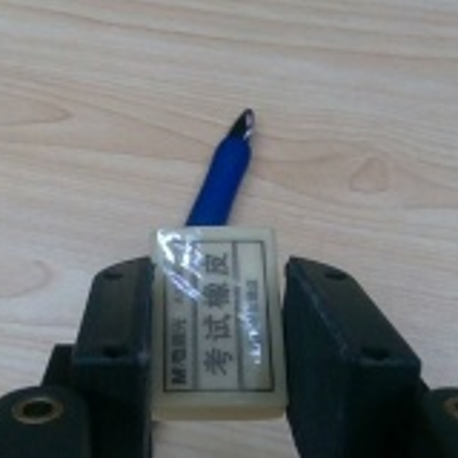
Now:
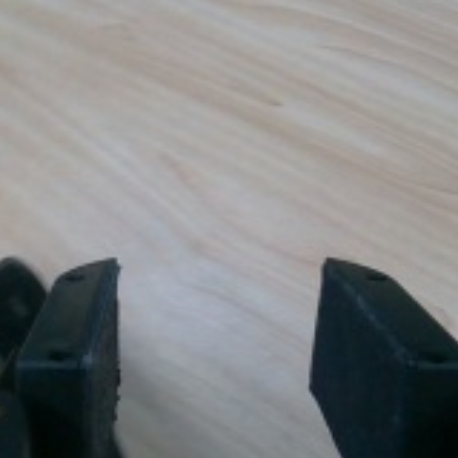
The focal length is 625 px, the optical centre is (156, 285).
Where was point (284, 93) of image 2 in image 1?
out of view
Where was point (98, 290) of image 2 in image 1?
on the gripper
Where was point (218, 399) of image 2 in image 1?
out of view
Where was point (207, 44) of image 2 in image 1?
out of view
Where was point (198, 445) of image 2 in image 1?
out of view
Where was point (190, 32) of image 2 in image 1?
out of view
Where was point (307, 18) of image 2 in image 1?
out of view
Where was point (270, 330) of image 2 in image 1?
out of view
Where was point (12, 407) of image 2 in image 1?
on the gripper
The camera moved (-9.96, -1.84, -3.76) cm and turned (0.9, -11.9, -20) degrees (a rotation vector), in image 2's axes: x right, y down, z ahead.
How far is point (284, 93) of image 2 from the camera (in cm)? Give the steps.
In image 1: out of view, so can't triangulate
Depth ≈ 30.1 cm
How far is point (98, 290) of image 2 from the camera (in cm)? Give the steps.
In image 1: it moves with the camera, so can't triangulate
Depth ≈ 9.4 cm
